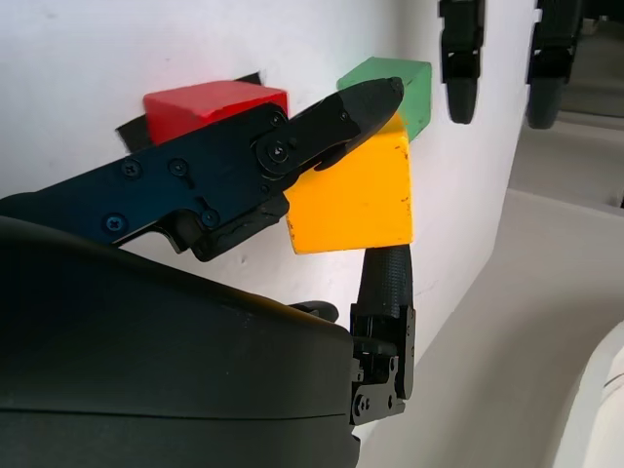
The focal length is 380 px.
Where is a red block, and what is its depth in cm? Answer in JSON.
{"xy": [210, 102], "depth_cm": 14.8}
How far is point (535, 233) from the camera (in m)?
1.162
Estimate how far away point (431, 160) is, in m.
0.459
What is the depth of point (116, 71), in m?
0.155
